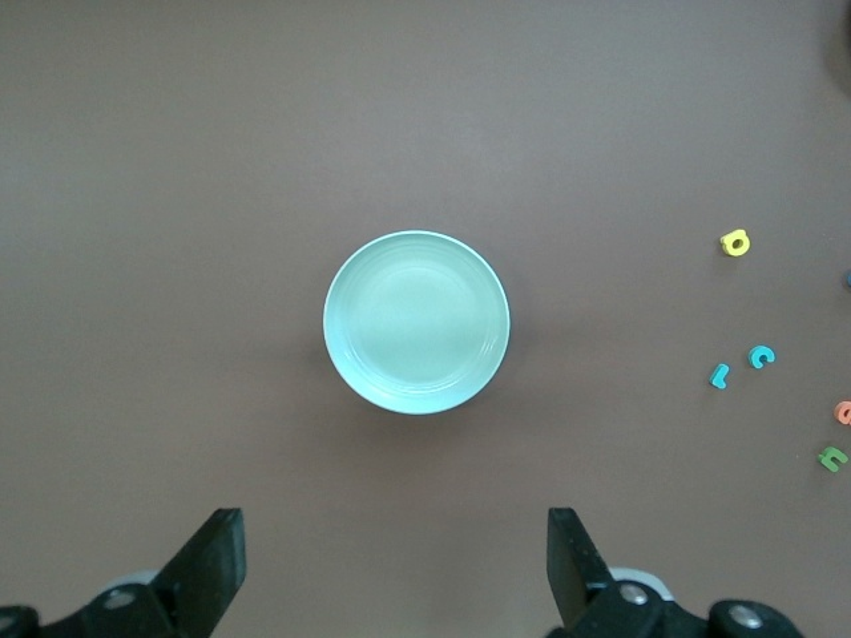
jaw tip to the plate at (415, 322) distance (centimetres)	40.9
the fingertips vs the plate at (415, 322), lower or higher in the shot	lower
